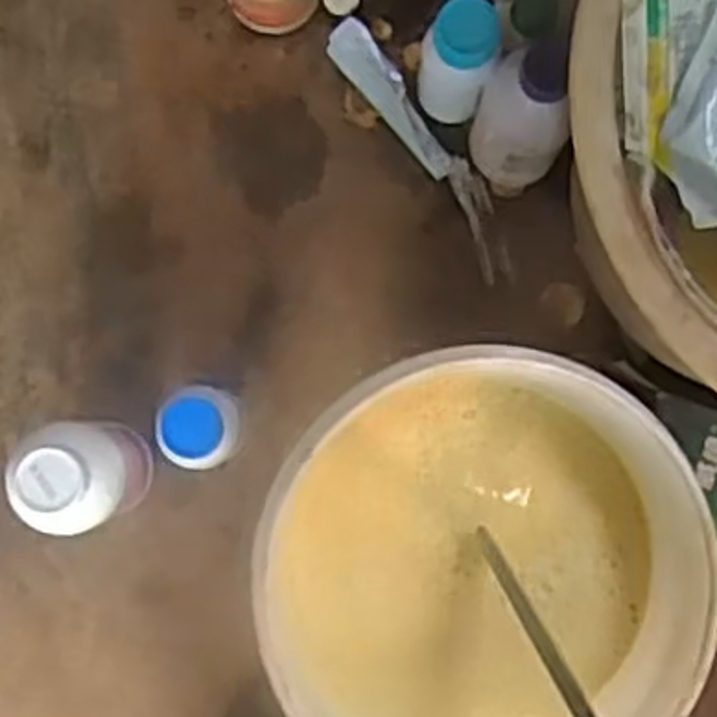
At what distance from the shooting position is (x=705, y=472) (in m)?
1.03

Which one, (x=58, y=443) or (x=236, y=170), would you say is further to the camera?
(x=236, y=170)

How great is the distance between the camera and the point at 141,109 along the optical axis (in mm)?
1109

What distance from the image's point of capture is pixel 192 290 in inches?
43.44

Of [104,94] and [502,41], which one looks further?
[104,94]

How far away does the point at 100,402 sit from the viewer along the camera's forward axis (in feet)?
3.60

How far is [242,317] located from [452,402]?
0.30m

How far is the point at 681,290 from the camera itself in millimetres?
722

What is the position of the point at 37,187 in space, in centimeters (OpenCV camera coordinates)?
(-30.3, -16.3, 110.7)

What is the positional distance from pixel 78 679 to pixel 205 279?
38.6cm

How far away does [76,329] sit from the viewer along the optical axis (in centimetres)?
110.4

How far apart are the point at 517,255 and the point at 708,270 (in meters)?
0.30

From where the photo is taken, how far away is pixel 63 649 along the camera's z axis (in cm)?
107.7

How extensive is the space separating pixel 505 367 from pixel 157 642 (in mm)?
485

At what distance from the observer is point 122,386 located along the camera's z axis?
110.0 centimetres

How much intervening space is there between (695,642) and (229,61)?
68.3cm

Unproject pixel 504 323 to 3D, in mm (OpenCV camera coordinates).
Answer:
(142, -34, 1118)

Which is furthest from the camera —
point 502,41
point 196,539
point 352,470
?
point 196,539

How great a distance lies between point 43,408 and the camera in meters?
1.10

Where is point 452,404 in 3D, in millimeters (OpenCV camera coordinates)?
(71, 35, 871)

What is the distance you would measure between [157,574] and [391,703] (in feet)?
0.99

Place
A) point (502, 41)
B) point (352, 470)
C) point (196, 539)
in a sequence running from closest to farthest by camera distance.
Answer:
point (352, 470)
point (502, 41)
point (196, 539)

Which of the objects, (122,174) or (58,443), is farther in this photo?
(122,174)
